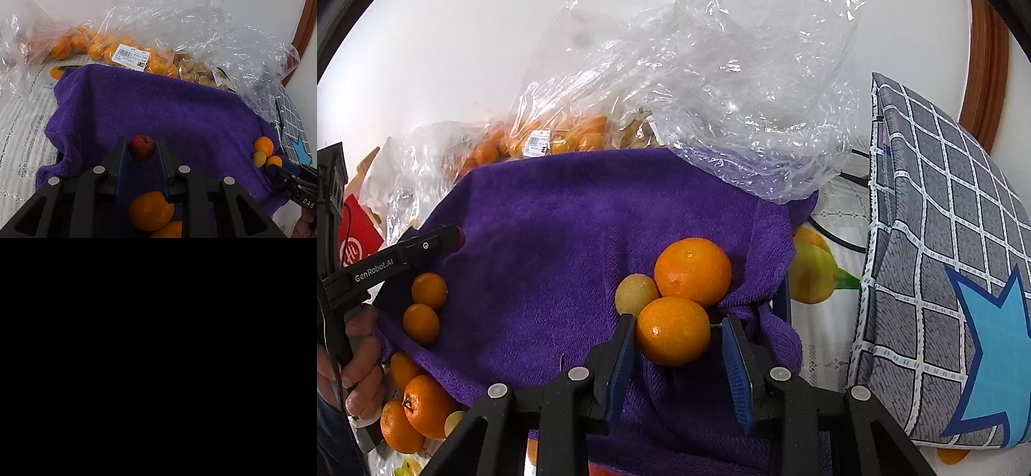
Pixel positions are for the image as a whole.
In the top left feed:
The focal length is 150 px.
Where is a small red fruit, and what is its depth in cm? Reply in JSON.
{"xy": [141, 147], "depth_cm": 11.3}
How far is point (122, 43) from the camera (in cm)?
24.9
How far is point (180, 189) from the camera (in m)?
0.07
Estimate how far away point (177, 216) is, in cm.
10.4
